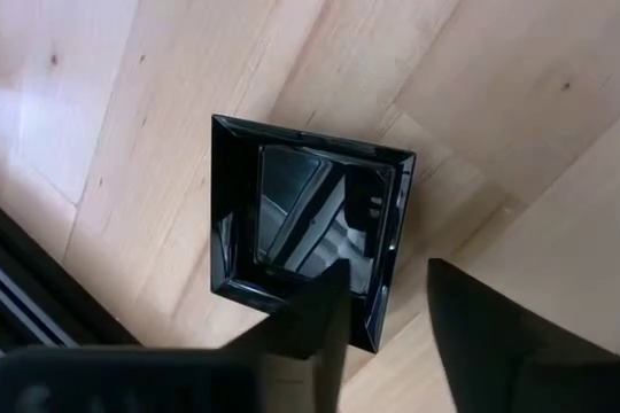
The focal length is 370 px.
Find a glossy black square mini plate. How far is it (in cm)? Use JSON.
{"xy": [310, 189], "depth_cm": 11.3}
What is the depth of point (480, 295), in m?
0.08
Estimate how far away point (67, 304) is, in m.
0.17
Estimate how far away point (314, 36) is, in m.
0.11
